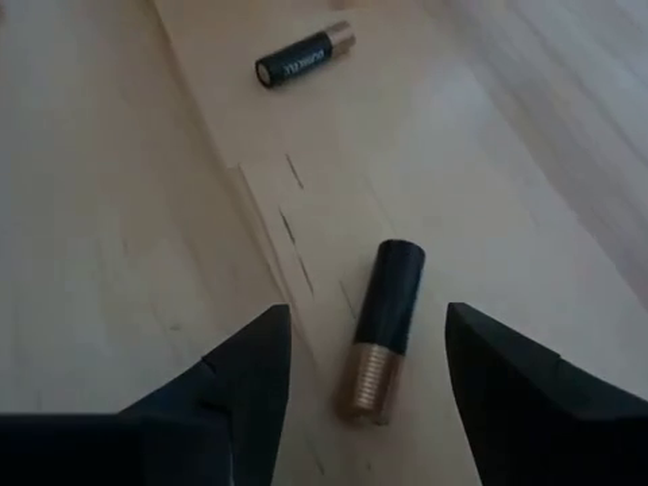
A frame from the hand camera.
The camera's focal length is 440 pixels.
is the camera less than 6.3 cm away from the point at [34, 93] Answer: no
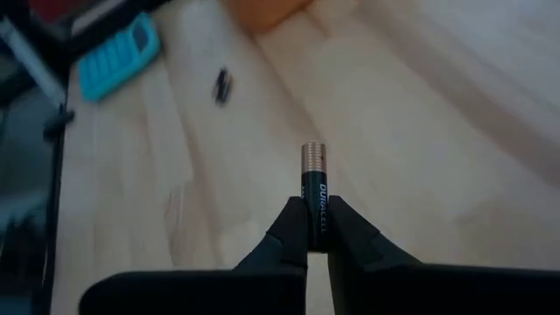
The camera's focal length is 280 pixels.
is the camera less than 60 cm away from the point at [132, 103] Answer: yes
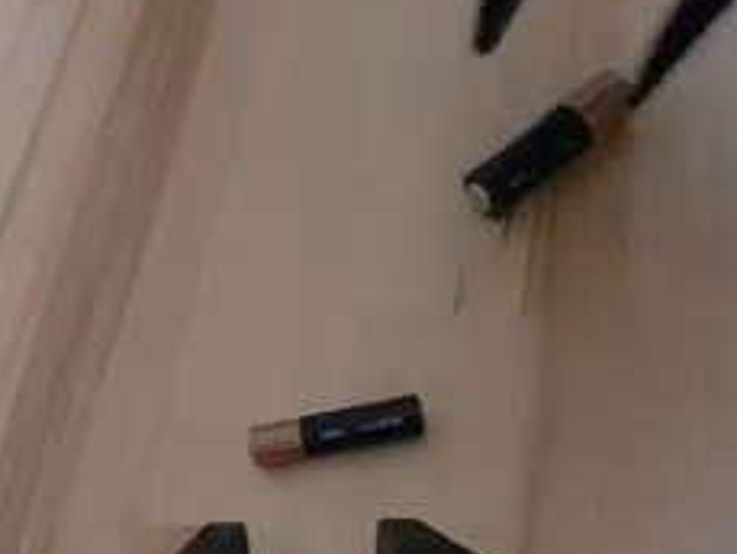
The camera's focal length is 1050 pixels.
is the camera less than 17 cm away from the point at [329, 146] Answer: no
